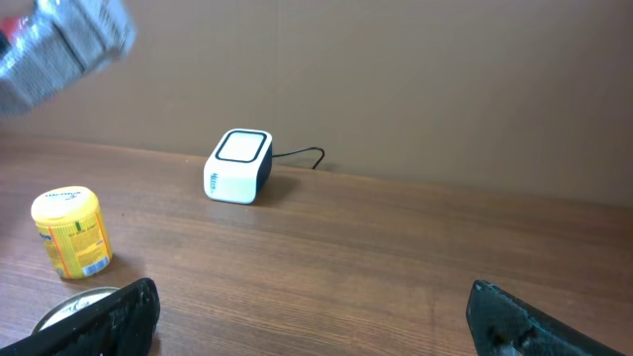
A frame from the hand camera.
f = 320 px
* **the silver tin can seen at (x=66, y=307) approach depth from the jaw tips:** 13.3 cm
* **left or right from the fingertips to the white barcode scanner:** left
* **the silver tin can seen at (x=66, y=307) lateral position vs fingertips:** left by 21.8 cm
* **required lateral move for the small yellow can seen at (x=64, y=209):** left
* **forward reach from the jaw tips to the small yellow can seen at (x=64, y=209):** 20.9 cm
